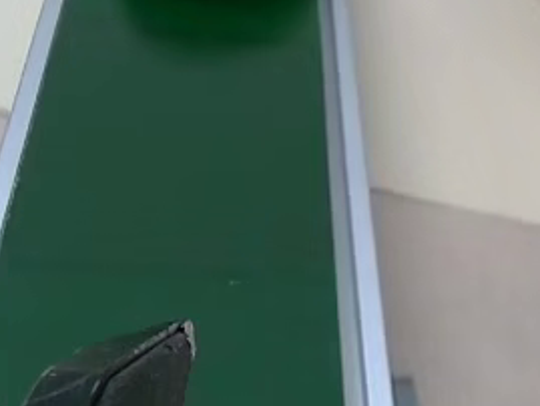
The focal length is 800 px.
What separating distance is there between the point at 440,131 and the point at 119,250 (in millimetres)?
178

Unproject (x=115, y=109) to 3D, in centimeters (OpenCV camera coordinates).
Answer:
(-3.9, -2.4, 22.0)

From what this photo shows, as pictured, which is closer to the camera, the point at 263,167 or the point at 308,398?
the point at 308,398

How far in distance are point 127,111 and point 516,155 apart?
0.549 feet

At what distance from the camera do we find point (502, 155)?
0.32 metres

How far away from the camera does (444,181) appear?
302 mm

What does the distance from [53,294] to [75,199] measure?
0.094 feet

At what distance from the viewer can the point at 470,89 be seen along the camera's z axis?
34.4 cm

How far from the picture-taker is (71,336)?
167 millimetres

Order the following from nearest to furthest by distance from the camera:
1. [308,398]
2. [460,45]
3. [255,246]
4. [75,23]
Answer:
1. [308,398]
2. [255,246]
3. [75,23]
4. [460,45]

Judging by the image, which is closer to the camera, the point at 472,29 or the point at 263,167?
the point at 263,167

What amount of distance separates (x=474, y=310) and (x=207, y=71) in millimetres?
114

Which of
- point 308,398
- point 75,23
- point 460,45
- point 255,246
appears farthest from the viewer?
point 460,45

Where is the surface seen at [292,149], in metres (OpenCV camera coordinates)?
(0.006, -0.014, 0.212)

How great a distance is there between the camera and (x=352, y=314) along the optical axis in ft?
0.57

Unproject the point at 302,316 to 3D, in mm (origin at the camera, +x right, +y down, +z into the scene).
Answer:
(7, 25, 173)

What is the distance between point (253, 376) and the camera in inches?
6.34

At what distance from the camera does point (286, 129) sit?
8.58 inches

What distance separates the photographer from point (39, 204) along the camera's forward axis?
19.4cm

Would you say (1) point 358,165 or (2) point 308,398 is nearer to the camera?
(2) point 308,398

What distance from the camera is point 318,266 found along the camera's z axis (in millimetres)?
184

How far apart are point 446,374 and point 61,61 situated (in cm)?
14.4
